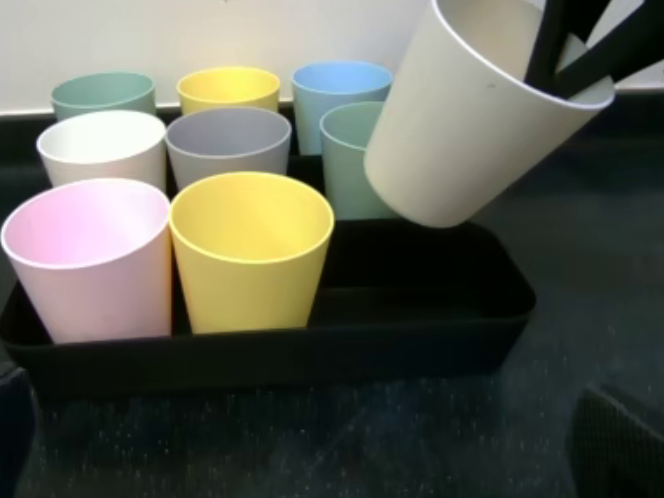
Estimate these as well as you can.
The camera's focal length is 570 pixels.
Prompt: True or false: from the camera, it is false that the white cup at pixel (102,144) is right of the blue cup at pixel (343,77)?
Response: True

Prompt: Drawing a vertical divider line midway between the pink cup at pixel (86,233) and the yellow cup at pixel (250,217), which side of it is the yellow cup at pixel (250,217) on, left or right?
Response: Right

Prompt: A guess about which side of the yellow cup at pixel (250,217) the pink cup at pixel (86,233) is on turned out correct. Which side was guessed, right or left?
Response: Left

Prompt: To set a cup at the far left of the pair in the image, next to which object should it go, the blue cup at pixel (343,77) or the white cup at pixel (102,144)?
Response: The white cup

